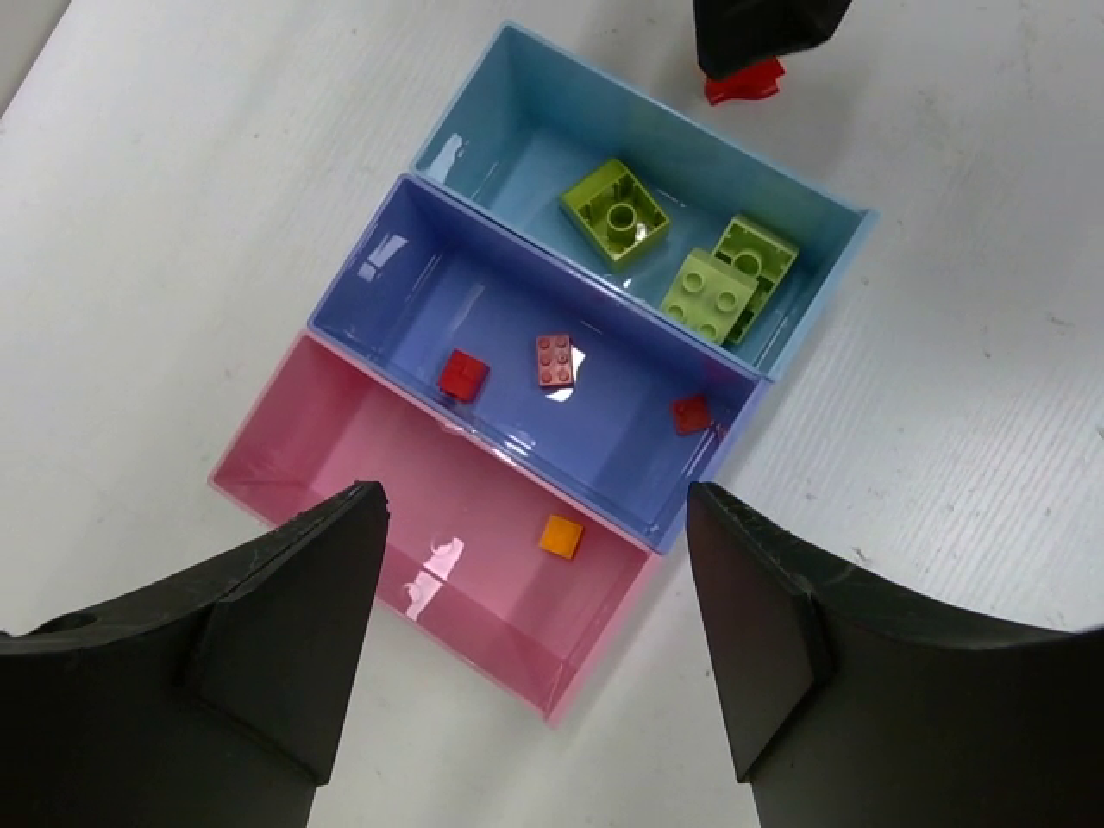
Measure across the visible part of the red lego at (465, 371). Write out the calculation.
Actual span ≈ 2.0 cm
Edge pixels: (453, 396), (472, 357)
Apparent span = √((472 − 453)² + (396 − 357)²) = 43 px
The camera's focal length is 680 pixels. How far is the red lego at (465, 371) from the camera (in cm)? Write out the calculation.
Distance = focal length × actual span ÷ apparent span = 680 × 2.0 ÷ 43 = 31.6 cm
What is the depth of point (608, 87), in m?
0.268
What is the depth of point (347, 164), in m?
0.348
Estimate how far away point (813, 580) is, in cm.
8.8
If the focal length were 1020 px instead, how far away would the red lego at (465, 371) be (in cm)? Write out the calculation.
Distance = focal length × actual span ÷ apparent span = 1020 × 2.0 ÷ 43 = 47.4 cm
